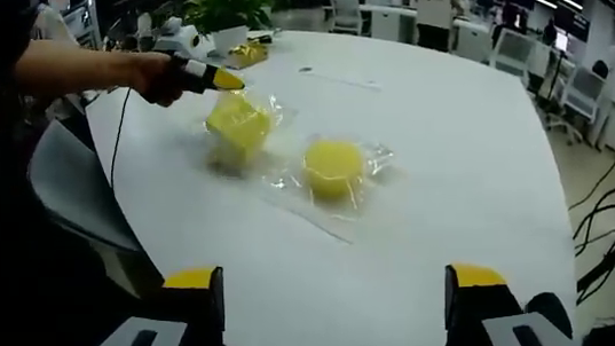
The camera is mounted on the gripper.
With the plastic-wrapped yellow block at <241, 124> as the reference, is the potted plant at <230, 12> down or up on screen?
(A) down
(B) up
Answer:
(B)
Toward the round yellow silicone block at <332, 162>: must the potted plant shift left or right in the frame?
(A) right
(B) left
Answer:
(A)
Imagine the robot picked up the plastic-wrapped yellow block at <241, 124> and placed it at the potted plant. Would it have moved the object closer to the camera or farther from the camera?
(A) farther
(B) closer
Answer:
(A)
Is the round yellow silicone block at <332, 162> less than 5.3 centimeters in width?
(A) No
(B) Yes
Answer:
(A)
